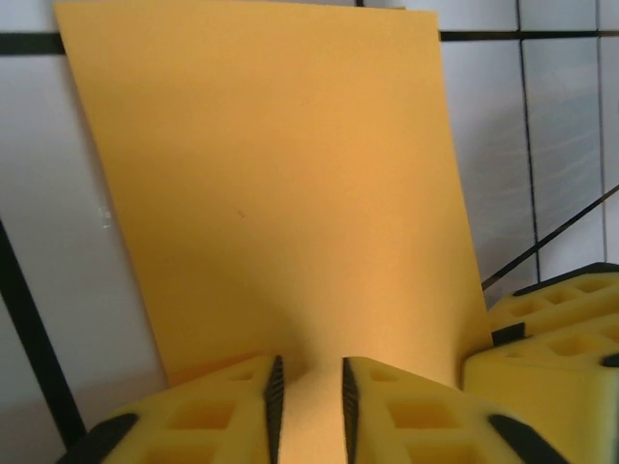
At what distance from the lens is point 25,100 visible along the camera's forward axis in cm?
6.6

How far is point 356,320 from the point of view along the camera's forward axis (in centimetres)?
11.3

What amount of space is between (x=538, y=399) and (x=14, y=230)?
12.7 centimetres

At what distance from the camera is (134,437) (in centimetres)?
5.9

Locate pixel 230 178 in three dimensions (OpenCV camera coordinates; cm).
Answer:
(-1.7, -1.3, 8.7)

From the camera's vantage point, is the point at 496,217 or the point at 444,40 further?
the point at 496,217

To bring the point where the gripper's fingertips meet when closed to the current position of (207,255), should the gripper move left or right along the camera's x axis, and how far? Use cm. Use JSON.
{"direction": "left", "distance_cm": 2.4}

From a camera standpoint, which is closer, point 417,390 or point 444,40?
point 417,390

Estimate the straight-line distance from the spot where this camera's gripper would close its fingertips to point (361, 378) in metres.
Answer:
0.020

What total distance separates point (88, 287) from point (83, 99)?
1.41 inches

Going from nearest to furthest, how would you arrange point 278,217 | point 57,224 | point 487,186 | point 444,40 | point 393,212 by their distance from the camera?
point 57,224 < point 278,217 < point 393,212 < point 444,40 < point 487,186

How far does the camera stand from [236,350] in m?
0.091

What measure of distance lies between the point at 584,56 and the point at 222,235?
0.240 metres

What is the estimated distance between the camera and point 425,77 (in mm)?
120

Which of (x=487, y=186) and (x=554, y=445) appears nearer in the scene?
(x=554, y=445)

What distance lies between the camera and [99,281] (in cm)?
7.5

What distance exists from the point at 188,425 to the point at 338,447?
0.060m

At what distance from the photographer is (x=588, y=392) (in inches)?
3.60

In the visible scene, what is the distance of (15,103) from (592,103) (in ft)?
0.912

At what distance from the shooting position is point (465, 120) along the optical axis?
0.147 meters

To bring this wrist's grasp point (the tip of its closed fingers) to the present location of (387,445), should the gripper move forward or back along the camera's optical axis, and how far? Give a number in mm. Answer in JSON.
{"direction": "back", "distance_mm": 37}

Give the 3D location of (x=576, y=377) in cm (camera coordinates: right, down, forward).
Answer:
(6.6, 3.5, 9.3)

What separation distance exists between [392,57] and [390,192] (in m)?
0.039

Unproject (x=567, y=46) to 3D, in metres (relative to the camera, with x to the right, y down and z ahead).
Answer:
(0.137, -0.099, 0.199)

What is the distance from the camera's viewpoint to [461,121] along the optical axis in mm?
146

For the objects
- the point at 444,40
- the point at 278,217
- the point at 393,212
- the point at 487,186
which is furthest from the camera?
the point at 487,186

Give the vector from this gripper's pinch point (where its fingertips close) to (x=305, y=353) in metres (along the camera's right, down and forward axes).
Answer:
(-0.002, -0.001, 0.012)
